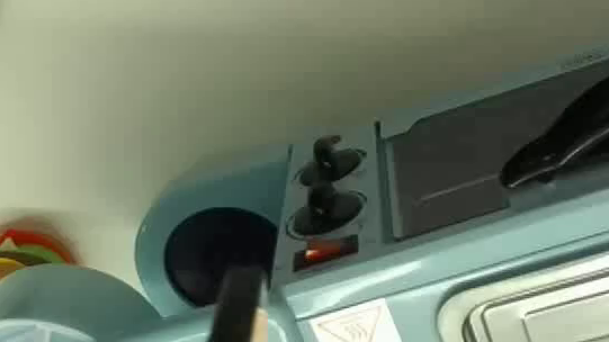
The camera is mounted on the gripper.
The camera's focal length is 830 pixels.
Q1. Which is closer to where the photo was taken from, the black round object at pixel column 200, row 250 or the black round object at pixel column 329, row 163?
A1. The black round object at pixel column 329, row 163

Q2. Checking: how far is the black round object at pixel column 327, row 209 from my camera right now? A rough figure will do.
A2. 42 centimeters

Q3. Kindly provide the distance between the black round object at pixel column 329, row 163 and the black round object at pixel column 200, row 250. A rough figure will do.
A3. 14 centimeters

